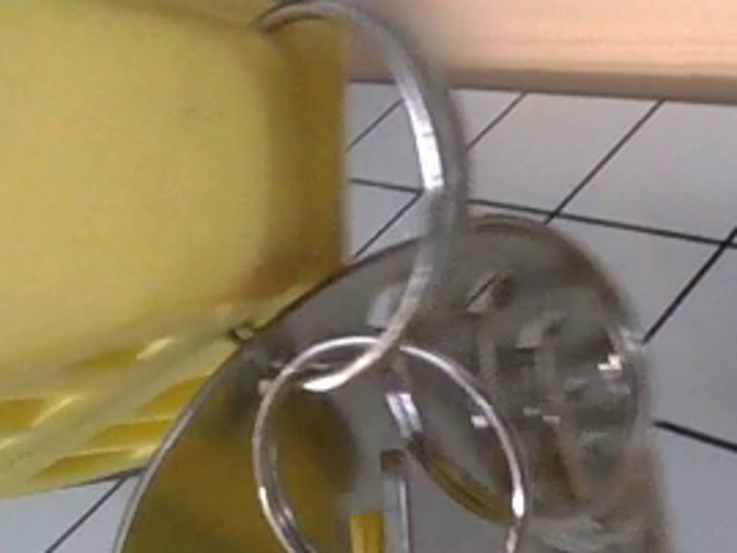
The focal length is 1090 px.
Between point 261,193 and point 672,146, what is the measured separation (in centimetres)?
51.5

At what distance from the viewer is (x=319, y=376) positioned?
0.084 m

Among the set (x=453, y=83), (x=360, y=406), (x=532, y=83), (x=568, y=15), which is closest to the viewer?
(x=360, y=406)

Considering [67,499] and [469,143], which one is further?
[469,143]

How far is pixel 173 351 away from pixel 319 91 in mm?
19

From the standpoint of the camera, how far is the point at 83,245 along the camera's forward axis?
0.062 meters

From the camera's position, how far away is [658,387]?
1.385 feet

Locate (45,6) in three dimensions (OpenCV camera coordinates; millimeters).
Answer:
(-19, -15, 63)

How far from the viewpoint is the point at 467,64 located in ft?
2.387

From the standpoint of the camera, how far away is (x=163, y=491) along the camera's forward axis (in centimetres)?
8.6

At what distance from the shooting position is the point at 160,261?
2.46 inches

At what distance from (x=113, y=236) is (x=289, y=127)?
0.012 metres

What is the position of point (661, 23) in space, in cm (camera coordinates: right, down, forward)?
(15.8, -13.6, 58.8)

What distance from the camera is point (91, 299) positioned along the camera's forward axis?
6.3 cm

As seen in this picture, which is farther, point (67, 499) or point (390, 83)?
point (390, 83)

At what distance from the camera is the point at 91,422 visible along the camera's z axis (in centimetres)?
8.1

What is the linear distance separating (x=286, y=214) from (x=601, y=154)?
1.738ft
